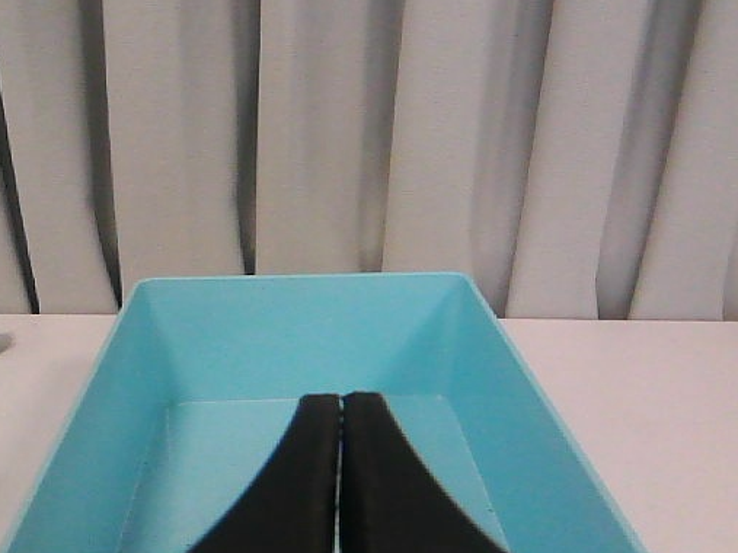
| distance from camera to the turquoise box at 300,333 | 53 centimeters |
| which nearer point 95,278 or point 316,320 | point 316,320 |
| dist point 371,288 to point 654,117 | 30 centimeters |
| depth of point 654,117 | 63 centimeters |
